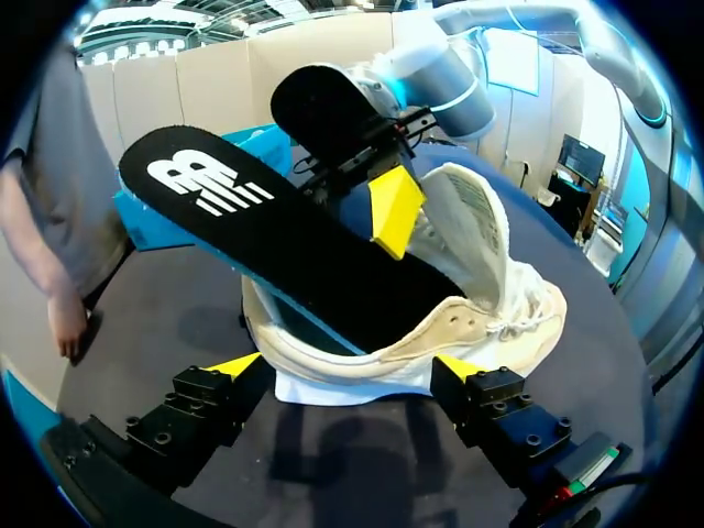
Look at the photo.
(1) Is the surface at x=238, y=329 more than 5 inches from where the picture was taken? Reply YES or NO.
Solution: YES
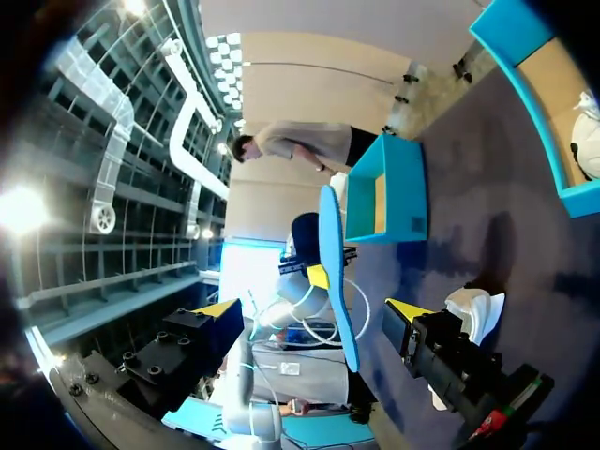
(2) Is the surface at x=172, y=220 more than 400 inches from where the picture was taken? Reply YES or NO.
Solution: NO
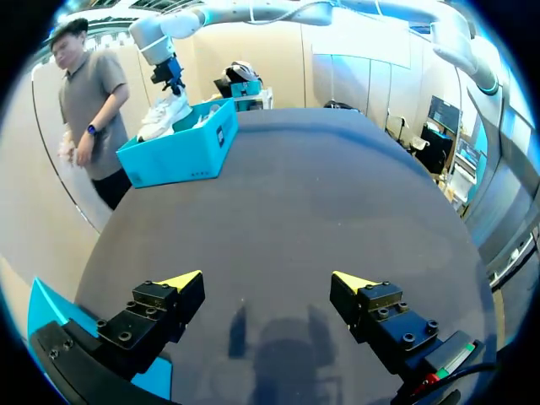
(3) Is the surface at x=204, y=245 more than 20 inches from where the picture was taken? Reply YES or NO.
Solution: NO
